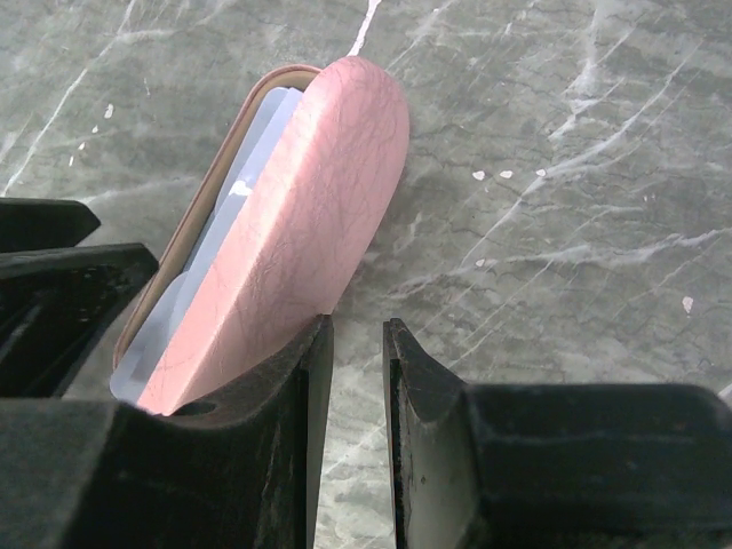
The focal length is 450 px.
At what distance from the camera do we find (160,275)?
0.622ft

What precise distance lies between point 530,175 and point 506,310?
5.5cm

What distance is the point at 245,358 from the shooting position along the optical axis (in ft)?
0.40

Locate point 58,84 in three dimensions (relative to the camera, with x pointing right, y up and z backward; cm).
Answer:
(-15.2, 9.0, -21.5)

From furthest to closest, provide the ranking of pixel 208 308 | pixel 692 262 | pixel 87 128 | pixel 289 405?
pixel 87 128
pixel 692 262
pixel 208 308
pixel 289 405

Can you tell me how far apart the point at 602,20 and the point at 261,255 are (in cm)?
16.2

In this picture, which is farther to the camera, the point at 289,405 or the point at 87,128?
the point at 87,128

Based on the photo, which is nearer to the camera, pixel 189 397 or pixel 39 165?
pixel 189 397

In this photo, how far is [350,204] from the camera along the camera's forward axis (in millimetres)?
130

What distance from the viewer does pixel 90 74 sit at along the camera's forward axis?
0.694ft

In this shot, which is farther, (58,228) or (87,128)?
(87,128)

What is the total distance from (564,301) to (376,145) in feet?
0.33

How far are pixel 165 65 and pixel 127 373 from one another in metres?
0.14

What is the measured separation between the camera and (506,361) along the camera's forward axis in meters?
0.18

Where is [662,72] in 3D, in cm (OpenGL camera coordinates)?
(11.0, 7.6, -17.0)

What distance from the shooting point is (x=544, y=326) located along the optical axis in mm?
179

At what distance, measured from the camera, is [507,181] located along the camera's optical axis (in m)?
0.18

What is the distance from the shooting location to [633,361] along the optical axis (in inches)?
6.84

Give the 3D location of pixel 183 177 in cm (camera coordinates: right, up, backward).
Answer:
(-8.7, 4.3, -20.4)

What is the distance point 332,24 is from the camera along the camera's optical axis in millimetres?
191

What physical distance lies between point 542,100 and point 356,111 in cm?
9.8

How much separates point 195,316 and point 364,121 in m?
0.07

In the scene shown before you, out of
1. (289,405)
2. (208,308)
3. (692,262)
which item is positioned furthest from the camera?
(692,262)
